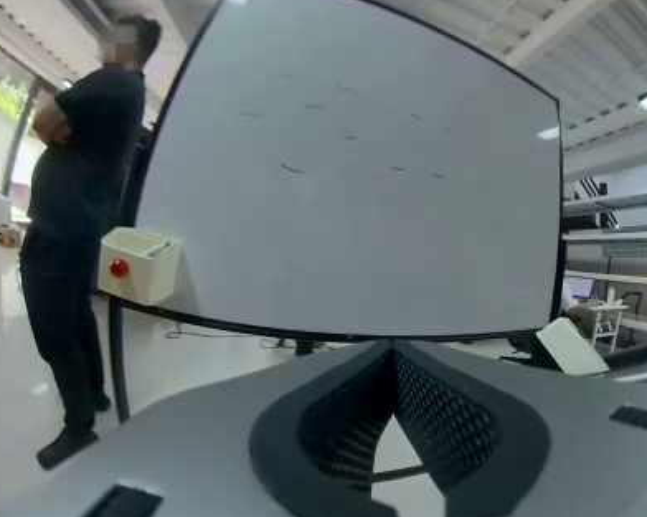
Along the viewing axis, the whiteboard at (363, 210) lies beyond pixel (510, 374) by 18.3 in.
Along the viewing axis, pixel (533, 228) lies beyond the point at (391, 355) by 19.1 in.
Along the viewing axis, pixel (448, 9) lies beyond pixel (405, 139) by 30.7 in.
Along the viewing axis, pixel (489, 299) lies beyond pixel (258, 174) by 3.2 in.
